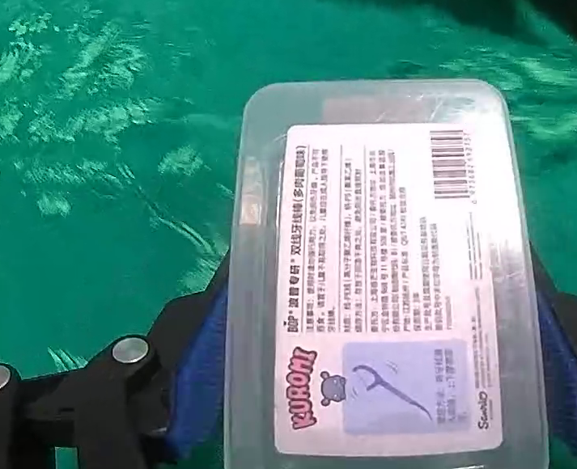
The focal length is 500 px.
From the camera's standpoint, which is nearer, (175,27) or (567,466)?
(567,466)

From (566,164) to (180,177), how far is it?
11.8 centimetres

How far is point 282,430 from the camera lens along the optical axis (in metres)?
0.084

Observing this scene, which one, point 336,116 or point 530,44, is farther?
point 530,44

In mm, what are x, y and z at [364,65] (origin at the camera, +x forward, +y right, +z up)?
(155, 24, 56)

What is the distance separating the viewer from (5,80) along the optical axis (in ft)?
0.571

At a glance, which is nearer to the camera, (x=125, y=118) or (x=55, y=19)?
(x=125, y=118)

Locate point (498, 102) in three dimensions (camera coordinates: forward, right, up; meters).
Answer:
(0.097, 0.045, 0.028)

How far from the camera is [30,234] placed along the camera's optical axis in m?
0.150

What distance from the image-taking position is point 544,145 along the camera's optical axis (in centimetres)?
13.6

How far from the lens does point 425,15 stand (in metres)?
0.160

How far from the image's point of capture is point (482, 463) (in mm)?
77

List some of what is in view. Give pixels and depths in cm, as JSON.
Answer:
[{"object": "cloth", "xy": [61, 46], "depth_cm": 17.6}, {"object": "box", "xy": [385, 289], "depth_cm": 8.8}]

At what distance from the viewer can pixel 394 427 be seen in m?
0.081

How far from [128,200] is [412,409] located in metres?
0.105

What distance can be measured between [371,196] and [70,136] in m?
0.116

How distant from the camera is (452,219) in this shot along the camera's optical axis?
9.0 centimetres

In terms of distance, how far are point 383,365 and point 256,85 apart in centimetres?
10.6
